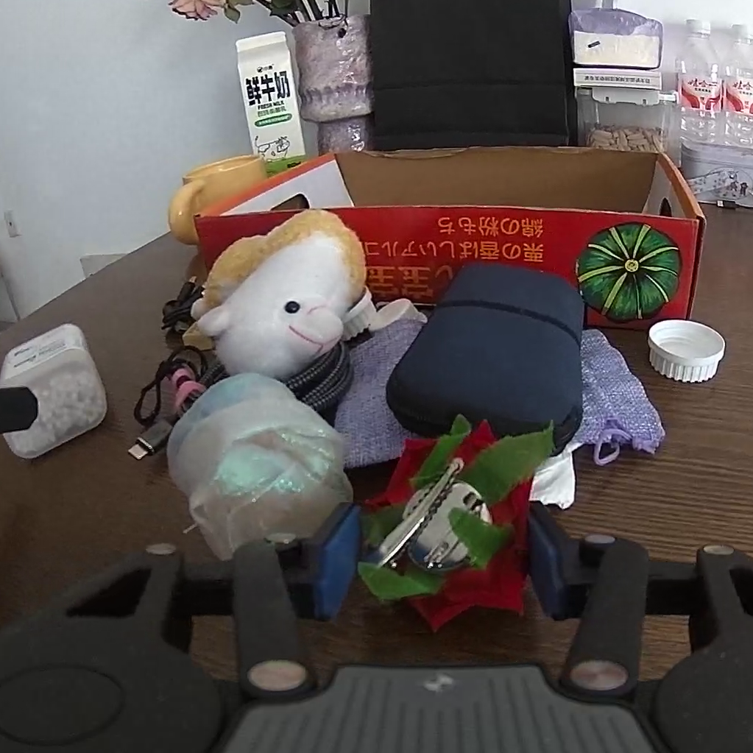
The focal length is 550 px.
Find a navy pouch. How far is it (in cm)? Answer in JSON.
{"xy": [498, 357], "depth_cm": 20.9}
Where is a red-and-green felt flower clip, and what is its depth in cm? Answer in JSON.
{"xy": [466, 457], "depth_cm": 14.5}
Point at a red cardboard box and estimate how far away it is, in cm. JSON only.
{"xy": [613, 221], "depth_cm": 27.3}
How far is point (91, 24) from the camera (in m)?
0.82
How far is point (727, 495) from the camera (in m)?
0.19
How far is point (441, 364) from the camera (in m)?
0.20
